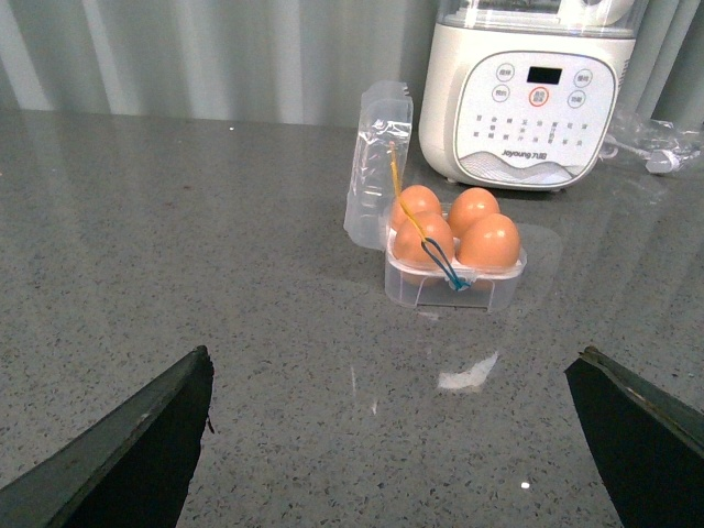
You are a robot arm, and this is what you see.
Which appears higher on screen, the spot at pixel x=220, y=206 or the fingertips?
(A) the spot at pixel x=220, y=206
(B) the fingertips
A
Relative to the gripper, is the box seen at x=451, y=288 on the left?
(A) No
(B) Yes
A
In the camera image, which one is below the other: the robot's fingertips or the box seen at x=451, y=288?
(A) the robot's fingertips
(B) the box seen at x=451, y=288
A
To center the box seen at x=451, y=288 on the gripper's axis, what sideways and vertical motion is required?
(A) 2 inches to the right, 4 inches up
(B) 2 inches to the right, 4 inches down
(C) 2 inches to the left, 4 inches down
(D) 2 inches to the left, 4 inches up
B
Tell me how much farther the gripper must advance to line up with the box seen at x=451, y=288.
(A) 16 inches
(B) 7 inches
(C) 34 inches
B
